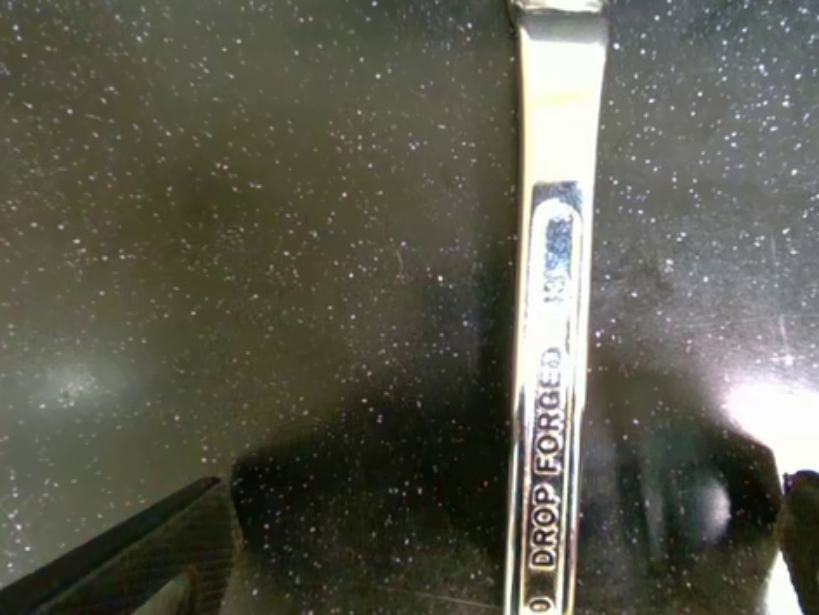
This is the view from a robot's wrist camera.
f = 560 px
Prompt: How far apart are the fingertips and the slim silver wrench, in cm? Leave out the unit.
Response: 1.4

